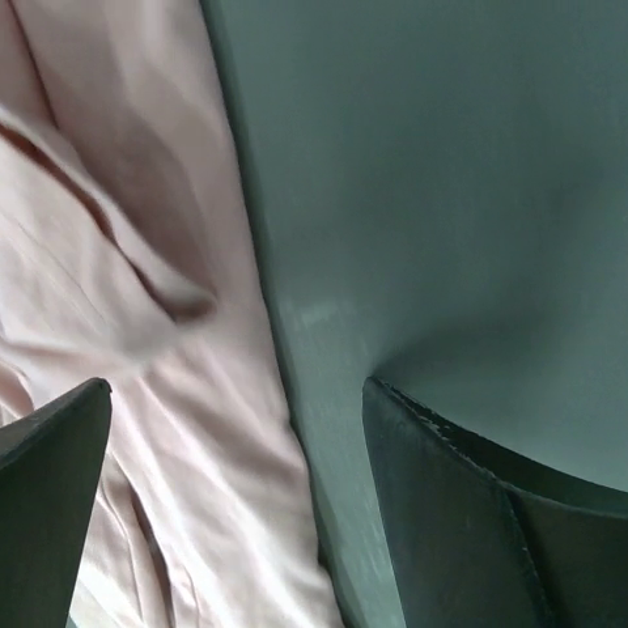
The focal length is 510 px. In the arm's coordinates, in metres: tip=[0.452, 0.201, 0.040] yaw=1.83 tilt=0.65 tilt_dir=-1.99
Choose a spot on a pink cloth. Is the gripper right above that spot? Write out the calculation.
Pink cloth: pixel (37, 147)
Where the gripper would land: (255, 368)
Offset right in the picture ≈ -0.068 m
Offset up in the picture ≈ 0.062 m
Picture right, in the arm's axes = (cos(yaw), sin(yaw)) = (cos(1.83), sin(1.83)) = (-0.256, 0.967)
Picture up, in the arm's axes = (-sin(yaw), cos(yaw)) = (-0.967, -0.256)
Move = offset right × picture right + offset up × picture up = -0.068 × (-0.256, 0.967) + 0.062 × (-0.967, -0.256) = (-0.043, -0.082) m
Target = tip + move = (0.452, 0.201) + (-0.043, -0.082) = (0.409, 0.119) m
Distance to move = √((-0.043)² + (-0.082)²) = 0.093 m
Lined up (within 0.02 m)? 0.093 ≥ 0.02, so no
